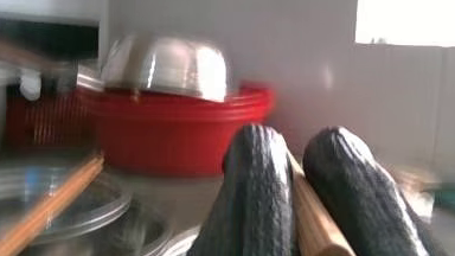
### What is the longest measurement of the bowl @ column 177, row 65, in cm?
16.8 centimetres.

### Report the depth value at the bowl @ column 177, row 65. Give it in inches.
25.1 inches.

